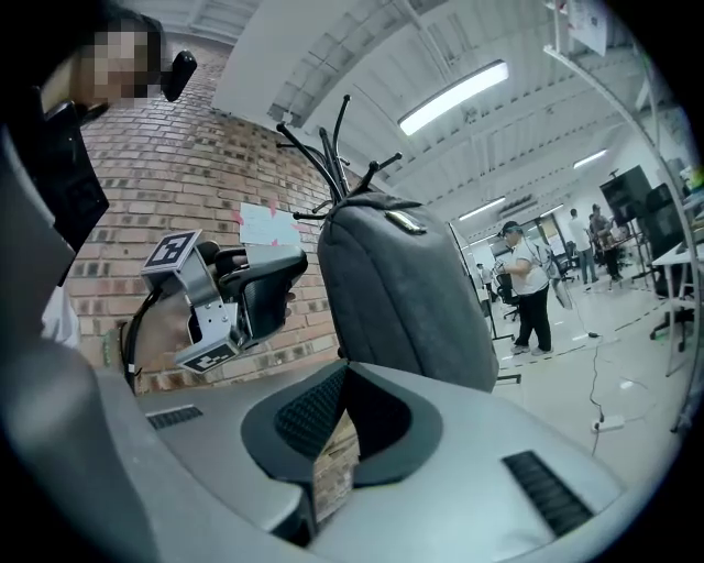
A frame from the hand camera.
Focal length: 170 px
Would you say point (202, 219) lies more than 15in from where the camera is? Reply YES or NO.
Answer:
YES
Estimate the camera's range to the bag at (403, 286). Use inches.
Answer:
6.8in
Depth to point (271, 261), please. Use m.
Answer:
0.174m
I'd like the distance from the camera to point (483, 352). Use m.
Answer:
0.180m
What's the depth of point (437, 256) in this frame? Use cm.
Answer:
20.5cm
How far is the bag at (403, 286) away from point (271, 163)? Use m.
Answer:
1.106m
